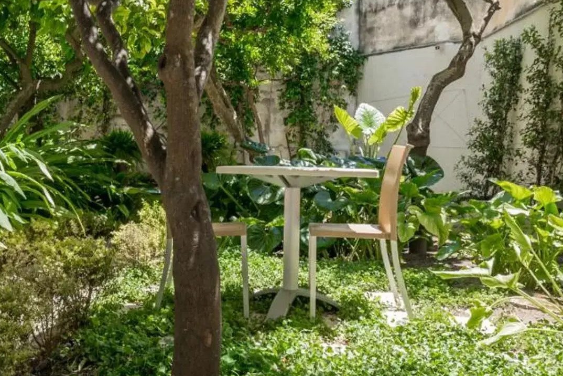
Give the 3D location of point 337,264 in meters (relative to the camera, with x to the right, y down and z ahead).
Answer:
(0.41, 0.60, 5.41)

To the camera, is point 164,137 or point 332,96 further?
point 332,96

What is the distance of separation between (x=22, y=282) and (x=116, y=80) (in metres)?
1.08

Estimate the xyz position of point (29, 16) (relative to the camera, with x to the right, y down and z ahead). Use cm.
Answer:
(-238, -162, 602)

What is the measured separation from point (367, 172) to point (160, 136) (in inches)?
65.1

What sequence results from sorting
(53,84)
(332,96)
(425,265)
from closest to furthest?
1. (425,265)
2. (53,84)
3. (332,96)

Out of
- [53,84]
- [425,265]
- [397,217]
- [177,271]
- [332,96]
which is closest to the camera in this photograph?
[177,271]

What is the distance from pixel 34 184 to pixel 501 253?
11.0 ft

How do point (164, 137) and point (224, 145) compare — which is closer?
point (164, 137)

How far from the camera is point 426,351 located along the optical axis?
316 cm

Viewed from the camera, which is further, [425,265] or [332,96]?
[332,96]

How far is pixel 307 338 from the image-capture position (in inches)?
129

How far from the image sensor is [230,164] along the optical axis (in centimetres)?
730

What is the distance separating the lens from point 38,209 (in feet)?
16.8

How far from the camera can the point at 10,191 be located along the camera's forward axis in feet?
16.0

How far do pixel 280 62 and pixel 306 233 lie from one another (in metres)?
2.95

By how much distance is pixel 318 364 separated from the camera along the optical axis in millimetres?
2893

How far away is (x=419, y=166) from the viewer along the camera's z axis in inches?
252

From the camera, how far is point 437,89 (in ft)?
21.5

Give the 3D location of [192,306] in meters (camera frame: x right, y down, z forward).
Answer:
(-0.32, 0.41, 2.30)

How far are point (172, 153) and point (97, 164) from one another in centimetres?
449

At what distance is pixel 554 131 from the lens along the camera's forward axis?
24.0 feet

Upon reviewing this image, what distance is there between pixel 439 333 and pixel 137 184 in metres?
4.31
